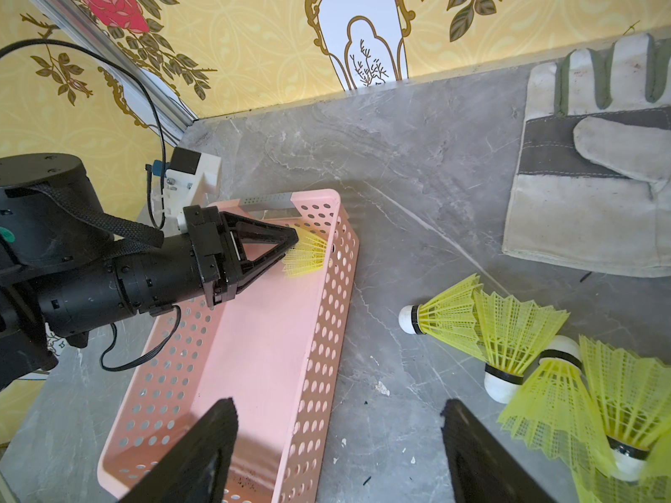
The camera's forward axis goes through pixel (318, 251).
How is the neon yellow plastic shuttlecock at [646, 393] positioned relative to the gripper's fingertips? Answer with x, y, z in inches, where the camera axes are x right, y down, z forward.
[7.6, 1.2, 3.1]

Give the vector from the gripper fingertips to the glove in inches, in the camera frame with x right, y down, z forward.
[10.8, -6.3, 7.2]

